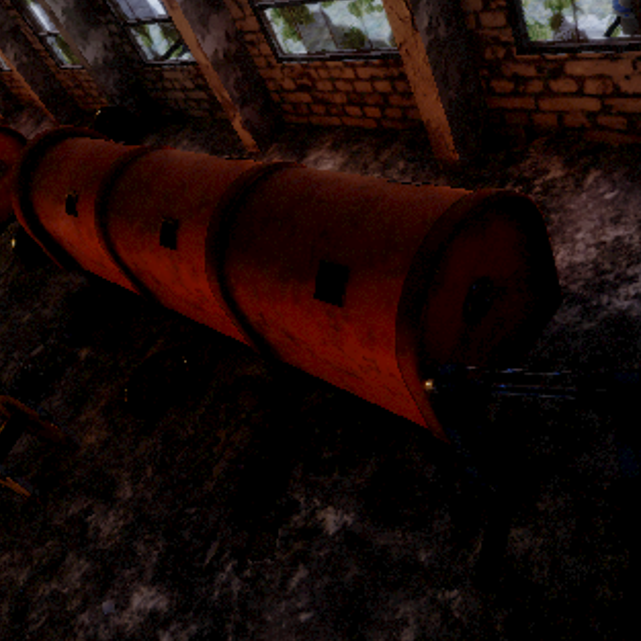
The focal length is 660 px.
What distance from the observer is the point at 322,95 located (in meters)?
11.8

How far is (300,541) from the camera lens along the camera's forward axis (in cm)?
711

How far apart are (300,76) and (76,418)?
275 inches

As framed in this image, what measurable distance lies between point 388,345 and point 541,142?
474 centimetres

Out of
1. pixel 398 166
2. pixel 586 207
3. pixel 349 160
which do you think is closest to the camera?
pixel 586 207

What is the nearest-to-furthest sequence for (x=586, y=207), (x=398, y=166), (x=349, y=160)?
(x=586, y=207) → (x=398, y=166) → (x=349, y=160)

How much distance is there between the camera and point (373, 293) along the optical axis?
6384mm

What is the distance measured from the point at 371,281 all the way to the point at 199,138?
933 cm

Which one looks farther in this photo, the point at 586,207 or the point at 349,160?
the point at 349,160

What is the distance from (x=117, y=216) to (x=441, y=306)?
546 cm

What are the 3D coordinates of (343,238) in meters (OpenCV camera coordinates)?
(0.17, -0.80, 6.74)

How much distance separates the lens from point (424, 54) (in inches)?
340

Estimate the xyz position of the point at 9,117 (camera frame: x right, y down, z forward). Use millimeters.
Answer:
(-10708, -6923, 21518)

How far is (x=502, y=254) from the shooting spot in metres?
6.88

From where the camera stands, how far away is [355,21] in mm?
15841

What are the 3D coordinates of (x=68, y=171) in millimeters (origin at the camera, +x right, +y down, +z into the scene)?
(-4367, -2559, 10911)

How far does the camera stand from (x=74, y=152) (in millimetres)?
11200

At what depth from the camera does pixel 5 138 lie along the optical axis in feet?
51.0

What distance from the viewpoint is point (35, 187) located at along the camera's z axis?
38.2 feet

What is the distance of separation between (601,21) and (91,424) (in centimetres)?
1045

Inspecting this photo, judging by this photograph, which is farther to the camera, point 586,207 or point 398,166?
point 398,166

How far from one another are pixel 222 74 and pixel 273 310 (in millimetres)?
6071
